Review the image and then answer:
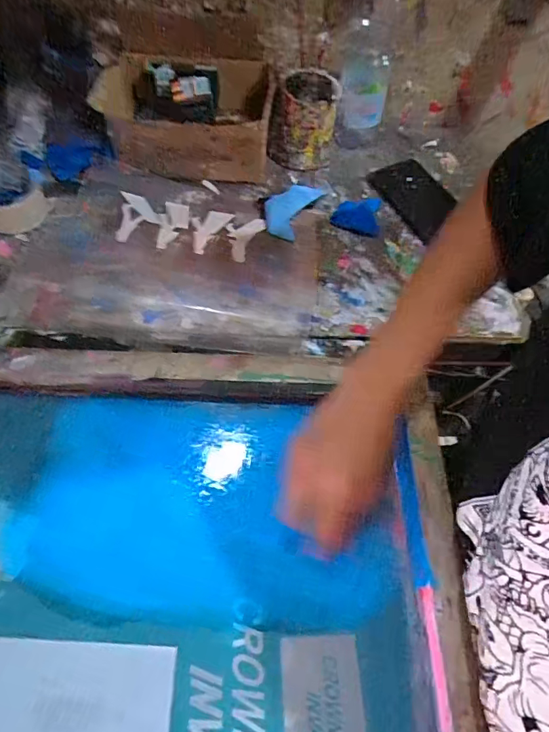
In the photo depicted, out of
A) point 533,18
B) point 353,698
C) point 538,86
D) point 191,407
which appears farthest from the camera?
point 538,86

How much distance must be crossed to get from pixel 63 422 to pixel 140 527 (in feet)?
0.416

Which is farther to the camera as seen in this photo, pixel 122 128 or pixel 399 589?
pixel 122 128

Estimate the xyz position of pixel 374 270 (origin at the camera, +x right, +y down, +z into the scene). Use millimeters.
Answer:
(121, -116, 552)

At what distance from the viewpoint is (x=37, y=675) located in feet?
1.131

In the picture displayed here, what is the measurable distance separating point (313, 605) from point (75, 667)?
18.7 cm

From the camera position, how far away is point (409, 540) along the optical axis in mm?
390

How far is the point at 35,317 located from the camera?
49.4cm

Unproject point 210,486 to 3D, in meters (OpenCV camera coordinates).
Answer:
(-0.058, 0.110, 0.420)

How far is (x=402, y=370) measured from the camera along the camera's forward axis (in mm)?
417

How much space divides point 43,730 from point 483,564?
1.072ft

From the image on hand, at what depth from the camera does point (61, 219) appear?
55.7 cm

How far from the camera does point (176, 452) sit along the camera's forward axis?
0.431 metres

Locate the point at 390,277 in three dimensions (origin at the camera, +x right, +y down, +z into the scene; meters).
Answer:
(0.139, -0.107, 0.548)

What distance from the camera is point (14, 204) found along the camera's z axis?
0.556 meters

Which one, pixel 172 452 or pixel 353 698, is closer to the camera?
pixel 353 698

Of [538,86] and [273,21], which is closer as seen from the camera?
[273,21]

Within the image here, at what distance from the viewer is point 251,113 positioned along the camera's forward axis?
651 millimetres

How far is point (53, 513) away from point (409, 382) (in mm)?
338

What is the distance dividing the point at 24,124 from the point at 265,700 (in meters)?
0.655

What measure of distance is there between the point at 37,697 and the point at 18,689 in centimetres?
1.6

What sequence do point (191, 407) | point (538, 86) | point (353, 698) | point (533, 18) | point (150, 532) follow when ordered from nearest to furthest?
point (353, 698) → point (150, 532) → point (191, 407) → point (533, 18) → point (538, 86)

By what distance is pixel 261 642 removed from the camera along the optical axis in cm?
36.3
